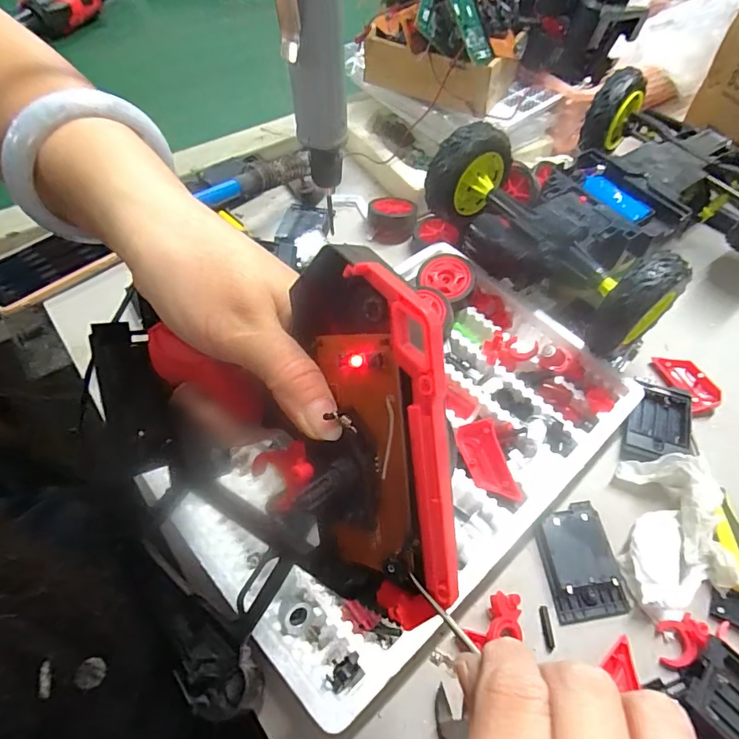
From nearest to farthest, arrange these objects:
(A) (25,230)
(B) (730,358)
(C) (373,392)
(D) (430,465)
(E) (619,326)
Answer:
(D) (430,465) < (C) (373,392) < (E) (619,326) < (B) (730,358) < (A) (25,230)

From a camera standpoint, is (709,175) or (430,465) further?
(709,175)

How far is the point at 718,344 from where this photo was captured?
44.2cm

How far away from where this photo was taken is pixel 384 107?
2.095ft

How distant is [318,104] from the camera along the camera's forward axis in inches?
11.84

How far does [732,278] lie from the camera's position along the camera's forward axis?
49.9 cm

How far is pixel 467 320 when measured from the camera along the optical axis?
443 millimetres

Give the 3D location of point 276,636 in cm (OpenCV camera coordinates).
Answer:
(-5.7, 17.0, 29.0)

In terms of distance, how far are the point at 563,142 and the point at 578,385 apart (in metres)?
0.40

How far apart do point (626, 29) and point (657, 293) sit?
0.48 m

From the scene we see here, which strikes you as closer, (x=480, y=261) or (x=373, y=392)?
(x=373, y=392)

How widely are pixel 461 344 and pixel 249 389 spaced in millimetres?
253

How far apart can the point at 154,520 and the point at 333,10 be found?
1.081 feet

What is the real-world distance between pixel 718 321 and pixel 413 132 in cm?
43.2

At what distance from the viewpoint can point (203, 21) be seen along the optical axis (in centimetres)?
87.1

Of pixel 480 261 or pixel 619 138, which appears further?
pixel 619 138

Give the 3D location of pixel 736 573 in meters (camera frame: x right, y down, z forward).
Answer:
(0.264, 0.147, 0.296)

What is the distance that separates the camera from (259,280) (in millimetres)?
187

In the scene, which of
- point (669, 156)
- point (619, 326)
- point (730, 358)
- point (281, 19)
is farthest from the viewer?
point (669, 156)

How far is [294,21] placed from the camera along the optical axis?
257 millimetres

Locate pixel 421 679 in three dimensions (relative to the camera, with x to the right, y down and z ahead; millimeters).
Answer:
(37, 209, 297)

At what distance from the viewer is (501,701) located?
4.31 inches

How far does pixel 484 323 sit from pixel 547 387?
88 millimetres
